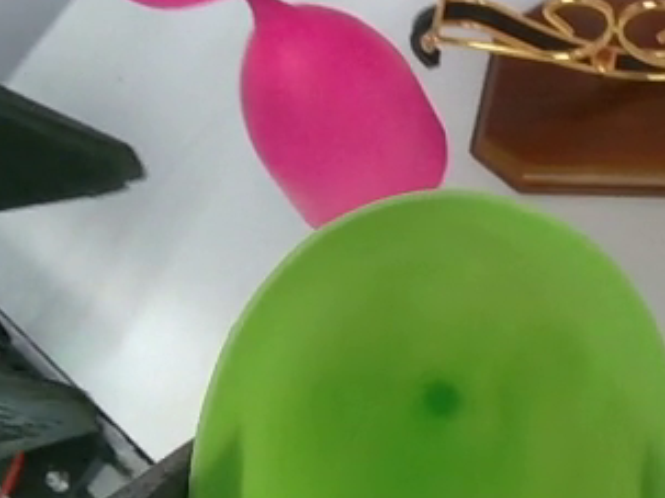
measured depth of the spot at pixel (x=648, y=47) ... 19 inches
depth of the spot at pixel (x=328, y=93) ... 14 inches
the spot at pixel (x=615, y=363) depth estimate ... 4 inches
sensor-to-spot at pixel (x=475, y=308) distance ... 5 inches
the spot at pixel (x=622, y=485) observed depth ... 4 inches
